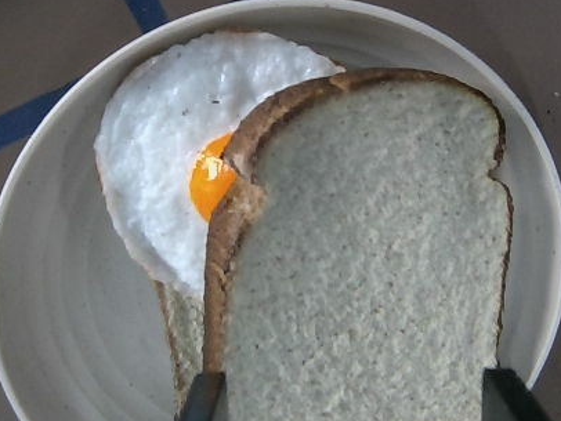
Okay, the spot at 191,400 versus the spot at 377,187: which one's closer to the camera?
spot at 191,400
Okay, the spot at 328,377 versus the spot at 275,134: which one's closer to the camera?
spot at 275,134
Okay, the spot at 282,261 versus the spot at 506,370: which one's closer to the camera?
spot at 506,370
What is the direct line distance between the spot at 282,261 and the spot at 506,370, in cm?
7.0
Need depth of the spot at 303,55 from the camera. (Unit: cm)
19.8
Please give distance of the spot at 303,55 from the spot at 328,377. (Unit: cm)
10.2
